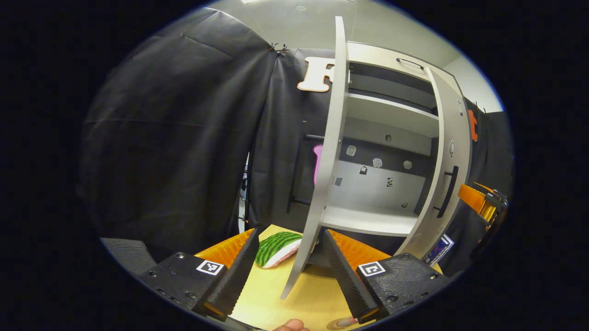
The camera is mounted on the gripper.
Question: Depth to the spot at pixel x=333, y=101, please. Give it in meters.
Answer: about 0.129 m

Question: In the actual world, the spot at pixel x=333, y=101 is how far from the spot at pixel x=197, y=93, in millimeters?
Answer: about 483 mm

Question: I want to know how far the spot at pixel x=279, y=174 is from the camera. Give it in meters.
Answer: about 0.800 m

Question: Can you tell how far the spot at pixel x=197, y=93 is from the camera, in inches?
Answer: about 14.0 in

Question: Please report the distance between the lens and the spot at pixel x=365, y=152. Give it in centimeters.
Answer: about 60.8 cm

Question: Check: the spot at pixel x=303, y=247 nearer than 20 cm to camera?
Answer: yes

